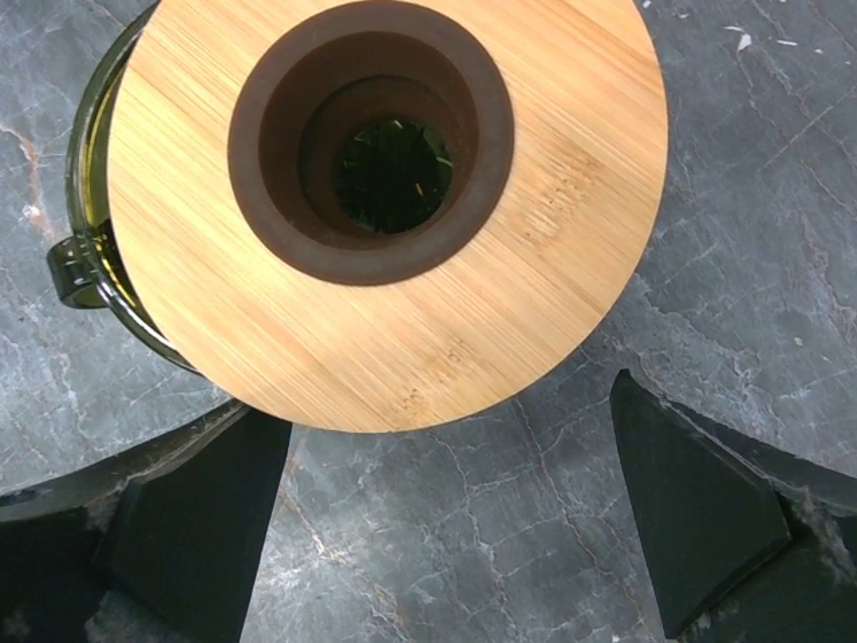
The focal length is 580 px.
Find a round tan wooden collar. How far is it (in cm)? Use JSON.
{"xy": [366, 331], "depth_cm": 11.4}
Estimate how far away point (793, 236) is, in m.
0.223
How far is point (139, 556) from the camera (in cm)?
7.8
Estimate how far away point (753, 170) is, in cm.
22.6
